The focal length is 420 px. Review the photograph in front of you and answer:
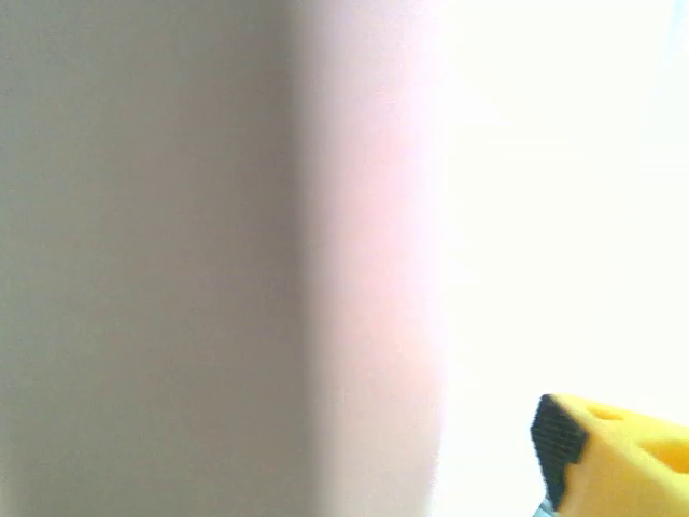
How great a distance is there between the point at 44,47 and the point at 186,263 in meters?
0.05

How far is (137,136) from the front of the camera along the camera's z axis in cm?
8.7

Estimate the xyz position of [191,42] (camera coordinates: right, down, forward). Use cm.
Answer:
(-3.3, -4.6, 8.9)

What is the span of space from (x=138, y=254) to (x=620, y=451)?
0.329 ft

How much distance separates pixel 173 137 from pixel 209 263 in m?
0.03

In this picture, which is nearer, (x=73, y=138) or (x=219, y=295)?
(x=73, y=138)

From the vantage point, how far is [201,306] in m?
0.11

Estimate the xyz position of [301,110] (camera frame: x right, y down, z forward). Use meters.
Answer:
(-0.012, -0.040, 0.113)

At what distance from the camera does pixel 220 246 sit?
109 millimetres

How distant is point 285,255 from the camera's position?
0.408ft

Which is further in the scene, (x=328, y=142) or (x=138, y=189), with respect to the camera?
(x=328, y=142)

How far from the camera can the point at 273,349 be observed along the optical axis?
0.13 meters

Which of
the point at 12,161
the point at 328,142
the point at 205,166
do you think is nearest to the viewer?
the point at 12,161

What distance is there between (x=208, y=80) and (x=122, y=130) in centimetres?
2.2

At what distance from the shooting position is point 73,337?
91mm

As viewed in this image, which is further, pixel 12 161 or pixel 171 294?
pixel 171 294

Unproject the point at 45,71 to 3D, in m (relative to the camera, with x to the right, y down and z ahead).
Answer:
(-0.053, -0.033, 0.074)

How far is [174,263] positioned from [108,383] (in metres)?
0.03

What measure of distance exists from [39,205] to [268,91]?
0.06m

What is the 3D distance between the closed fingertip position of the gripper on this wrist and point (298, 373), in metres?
0.04

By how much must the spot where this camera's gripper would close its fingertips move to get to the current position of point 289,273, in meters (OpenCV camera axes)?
(-0.018, -0.031, 0.033)

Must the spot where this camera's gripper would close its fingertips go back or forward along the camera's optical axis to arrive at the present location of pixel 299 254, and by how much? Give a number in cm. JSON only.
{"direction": "forward", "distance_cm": 3.4}

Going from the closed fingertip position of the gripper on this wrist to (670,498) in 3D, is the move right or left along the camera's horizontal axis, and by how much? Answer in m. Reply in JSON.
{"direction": "right", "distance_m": 0.042}

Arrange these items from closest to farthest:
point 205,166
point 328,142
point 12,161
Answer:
1. point 12,161
2. point 205,166
3. point 328,142

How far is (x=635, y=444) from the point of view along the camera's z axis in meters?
0.07

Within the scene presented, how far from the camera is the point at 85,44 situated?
76 millimetres

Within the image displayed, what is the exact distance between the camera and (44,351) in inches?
3.44
